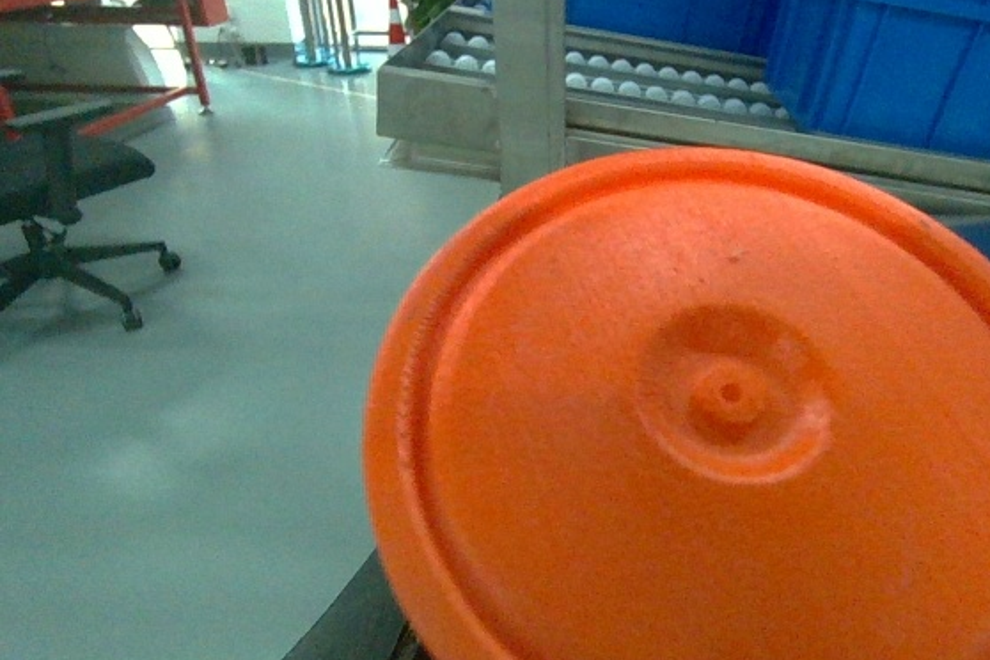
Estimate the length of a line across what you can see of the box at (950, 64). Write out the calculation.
Real span ≈ 15.4 cm
Edge pixels: (934, 148), (963, 1)
Span in pixels = sqrt((963 - 934)^2 + (148 - 1)^2) = 150 px
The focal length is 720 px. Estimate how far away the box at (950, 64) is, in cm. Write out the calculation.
Depth = focal length * real span / span in pixels = 720 * 15.4 / 150 = 73.9 cm
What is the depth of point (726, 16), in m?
1.171
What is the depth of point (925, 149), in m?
0.790
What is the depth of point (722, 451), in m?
0.068
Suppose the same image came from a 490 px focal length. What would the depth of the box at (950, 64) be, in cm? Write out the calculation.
Depth = focal length * real span / span in pixels = 490 * 15.4 / 150 = 50.3 cm
